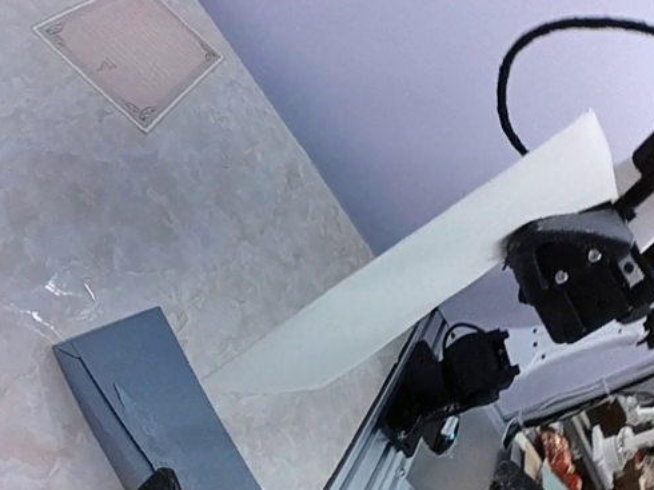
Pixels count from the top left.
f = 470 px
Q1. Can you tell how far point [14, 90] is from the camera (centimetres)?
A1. 36.1 cm

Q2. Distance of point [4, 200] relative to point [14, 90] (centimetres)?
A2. 12.5 cm

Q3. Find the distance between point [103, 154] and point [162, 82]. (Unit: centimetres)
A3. 16.1 cm

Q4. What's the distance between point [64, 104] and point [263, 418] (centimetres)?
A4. 36.3 cm

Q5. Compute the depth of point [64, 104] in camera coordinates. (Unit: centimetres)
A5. 40.5 cm

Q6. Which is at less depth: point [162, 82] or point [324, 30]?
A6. point [162, 82]

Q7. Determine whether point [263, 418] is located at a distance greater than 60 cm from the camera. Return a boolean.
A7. false

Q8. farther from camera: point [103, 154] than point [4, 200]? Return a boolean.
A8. true

